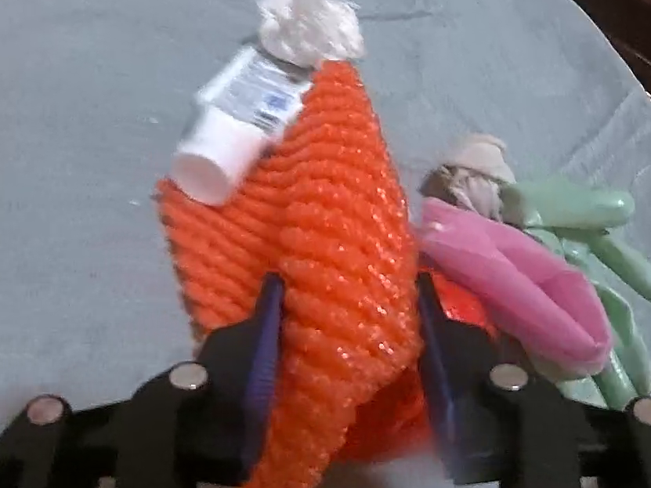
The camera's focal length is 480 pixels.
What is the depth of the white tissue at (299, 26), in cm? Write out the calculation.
True size ~ 5.6 cm
Opposite edges: (259, 29), (358, 22)
Apparent size = sqrt((358 - 259)**2 + (29 - 22)**2) = 99 px
Distance from the camera = focal length * true size / apparent size = 480 * 5.6 / 99 = 27.2 cm
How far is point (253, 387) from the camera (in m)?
0.08
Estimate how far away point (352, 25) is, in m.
0.27
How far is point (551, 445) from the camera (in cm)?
6.0
